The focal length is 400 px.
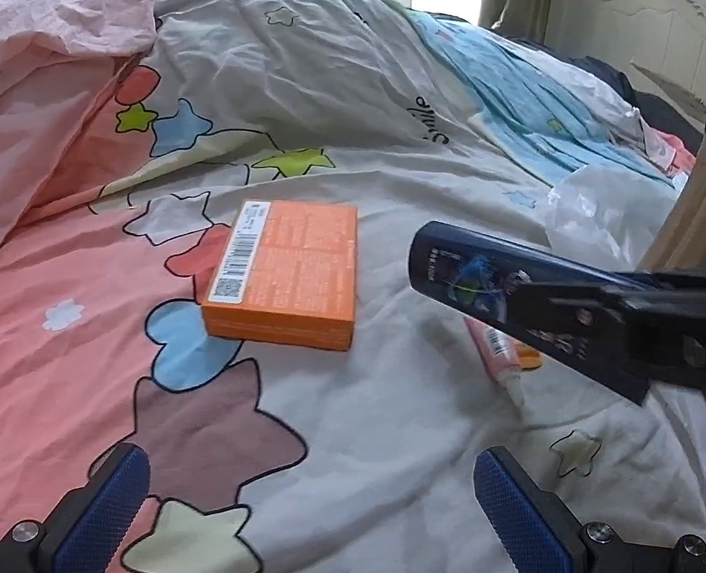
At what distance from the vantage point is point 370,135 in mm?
373

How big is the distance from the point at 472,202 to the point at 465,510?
0.766 ft

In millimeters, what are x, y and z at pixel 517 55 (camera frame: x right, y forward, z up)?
(295, 572, 411)

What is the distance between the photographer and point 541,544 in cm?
6.7

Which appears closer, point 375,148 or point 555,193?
point 555,193

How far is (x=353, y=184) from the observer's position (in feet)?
1.023

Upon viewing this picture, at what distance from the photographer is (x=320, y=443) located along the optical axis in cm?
16.2

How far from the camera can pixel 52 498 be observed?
0.391ft

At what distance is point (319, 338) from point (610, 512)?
0.570 feet

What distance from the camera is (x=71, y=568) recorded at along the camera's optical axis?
1.97 inches

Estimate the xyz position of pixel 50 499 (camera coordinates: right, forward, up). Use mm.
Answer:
(-133, 118, -91)

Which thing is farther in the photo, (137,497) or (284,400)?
(284,400)

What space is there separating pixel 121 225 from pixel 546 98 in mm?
619

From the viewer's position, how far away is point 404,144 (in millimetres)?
390

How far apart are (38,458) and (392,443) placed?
17.0cm

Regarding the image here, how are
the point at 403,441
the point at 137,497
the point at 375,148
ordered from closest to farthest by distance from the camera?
1. the point at 137,497
2. the point at 403,441
3. the point at 375,148

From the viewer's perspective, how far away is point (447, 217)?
303mm

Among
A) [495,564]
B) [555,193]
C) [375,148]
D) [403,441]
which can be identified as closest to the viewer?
[495,564]

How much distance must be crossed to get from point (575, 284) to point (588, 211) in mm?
204

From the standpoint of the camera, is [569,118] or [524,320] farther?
[569,118]

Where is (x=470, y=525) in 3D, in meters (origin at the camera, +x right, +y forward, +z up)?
(0.052, 0.138, -0.097)

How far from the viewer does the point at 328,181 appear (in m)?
0.308

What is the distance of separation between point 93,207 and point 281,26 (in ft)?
0.823
